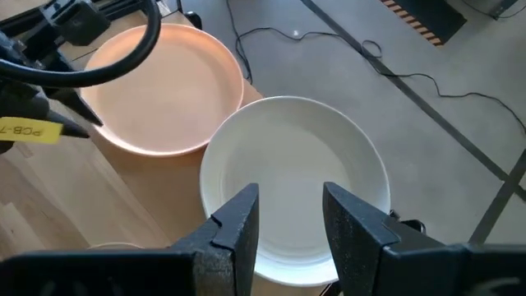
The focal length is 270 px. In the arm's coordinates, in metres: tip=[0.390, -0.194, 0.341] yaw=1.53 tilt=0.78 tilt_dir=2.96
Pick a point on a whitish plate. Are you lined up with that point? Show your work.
Whitish plate: pixel (296, 181)
Spot straight below the gripper: (251, 239)
Gap right in the image ≈ 0.046 m
Gap up in the image ≈ 0.060 m
Image right, in the arm's axes = (cos(yaw), sin(yaw)) = (cos(1.53), sin(1.53)) = (0.041, 0.999)
Image up, in the arm's axes = (-sin(yaw), cos(yaw)) = (-0.999, 0.041)
Move = gap right × image right + gap up × image up = 0.046 × (0.041, 0.999) + 0.060 × (-0.999, 0.041) = (-0.058, 0.048) m
Goal = tip + move = (0.390, -0.194) + (-0.058, 0.048) = (0.332, -0.146) m
Length of the move = √((-0.058)² + 0.048²) = 0.075 m
Lined up (within 0.02 m)? 0.075 ≥ 0.02, so no
